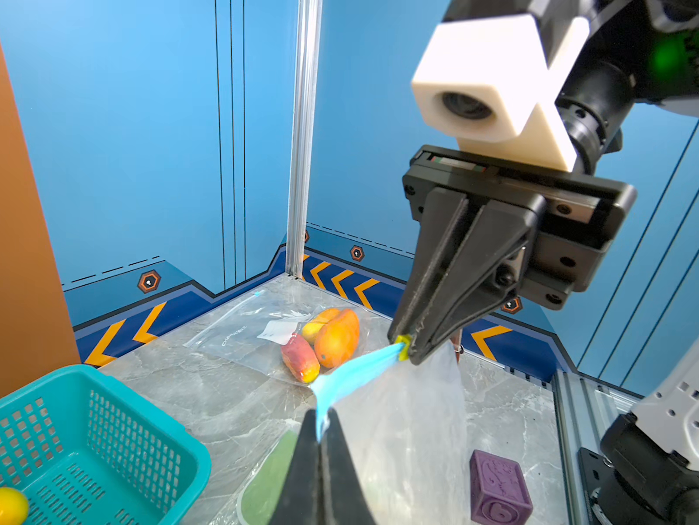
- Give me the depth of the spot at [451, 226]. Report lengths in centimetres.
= 15.6
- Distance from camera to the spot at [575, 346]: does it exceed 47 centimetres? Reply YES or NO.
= YES
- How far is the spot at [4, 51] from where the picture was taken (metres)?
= 0.314
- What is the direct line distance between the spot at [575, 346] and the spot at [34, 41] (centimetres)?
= 103.9
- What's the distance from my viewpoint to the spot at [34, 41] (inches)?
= 13.1
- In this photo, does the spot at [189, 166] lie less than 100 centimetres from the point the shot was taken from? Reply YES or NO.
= YES
